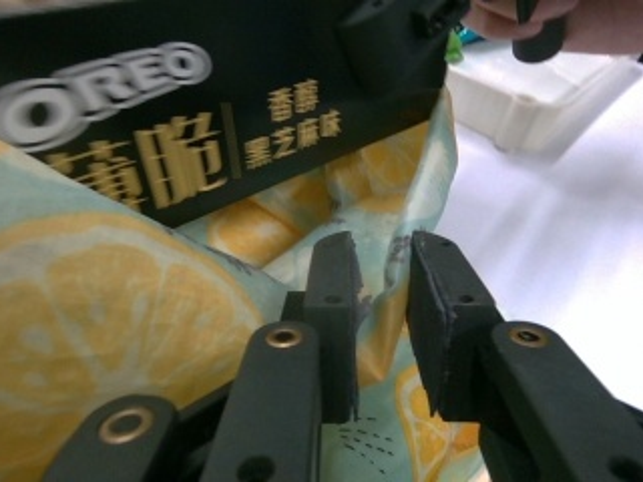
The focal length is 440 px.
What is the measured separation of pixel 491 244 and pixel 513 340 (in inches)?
7.10

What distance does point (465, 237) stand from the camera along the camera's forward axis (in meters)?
0.236

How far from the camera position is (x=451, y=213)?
0.818ft

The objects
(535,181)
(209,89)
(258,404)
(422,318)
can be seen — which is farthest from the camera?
(535,181)

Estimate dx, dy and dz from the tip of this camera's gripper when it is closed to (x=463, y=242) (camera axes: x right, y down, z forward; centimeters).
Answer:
(6.3, -0.7, 12.0)

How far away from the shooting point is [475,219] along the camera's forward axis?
0.248 metres

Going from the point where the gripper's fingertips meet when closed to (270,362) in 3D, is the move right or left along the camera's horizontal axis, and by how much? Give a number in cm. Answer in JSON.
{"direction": "left", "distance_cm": 2.2}

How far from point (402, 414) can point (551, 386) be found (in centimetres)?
5.4

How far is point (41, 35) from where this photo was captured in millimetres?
85

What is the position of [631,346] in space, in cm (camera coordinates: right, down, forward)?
(14.4, 4.9, 19.5)

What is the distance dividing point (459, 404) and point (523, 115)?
26.6 cm

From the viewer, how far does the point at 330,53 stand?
12.5 centimetres

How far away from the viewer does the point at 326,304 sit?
0.242 feet

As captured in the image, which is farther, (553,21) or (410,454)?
(553,21)

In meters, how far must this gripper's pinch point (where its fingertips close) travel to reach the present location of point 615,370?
0.144

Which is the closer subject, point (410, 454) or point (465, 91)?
point (410, 454)

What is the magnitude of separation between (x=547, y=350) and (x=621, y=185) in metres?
0.295

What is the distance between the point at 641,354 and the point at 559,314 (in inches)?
1.51

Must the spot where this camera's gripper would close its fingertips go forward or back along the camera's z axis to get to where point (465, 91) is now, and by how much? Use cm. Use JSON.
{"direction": "forward", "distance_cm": 19.5}

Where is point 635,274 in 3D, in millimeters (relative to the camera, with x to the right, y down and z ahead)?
(172, 18, 230)

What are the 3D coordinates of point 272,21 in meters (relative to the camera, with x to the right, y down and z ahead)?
(-0.012, -0.055, 0.110)

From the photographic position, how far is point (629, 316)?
0.208 metres

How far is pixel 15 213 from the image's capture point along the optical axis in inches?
2.37

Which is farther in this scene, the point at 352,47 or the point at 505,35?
the point at 505,35

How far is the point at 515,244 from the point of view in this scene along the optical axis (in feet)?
0.776

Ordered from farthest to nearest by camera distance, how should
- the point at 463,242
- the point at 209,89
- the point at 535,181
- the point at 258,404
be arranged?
the point at 535,181 > the point at 463,242 > the point at 209,89 > the point at 258,404

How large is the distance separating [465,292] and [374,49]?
7.7cm
